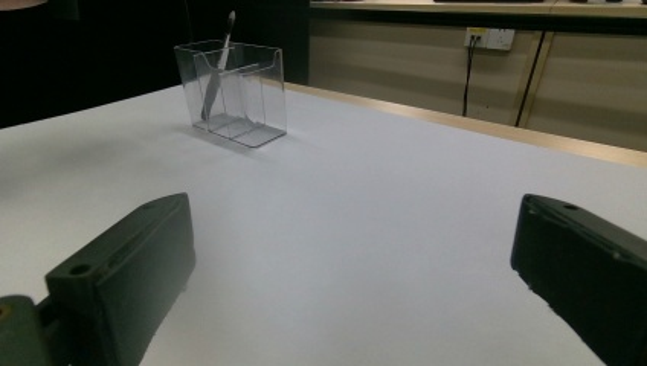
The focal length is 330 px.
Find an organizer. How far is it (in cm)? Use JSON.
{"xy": [232, 73], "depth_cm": 34.5}
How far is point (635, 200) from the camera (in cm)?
27.9
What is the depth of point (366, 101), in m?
0.581
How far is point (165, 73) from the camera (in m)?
0.922
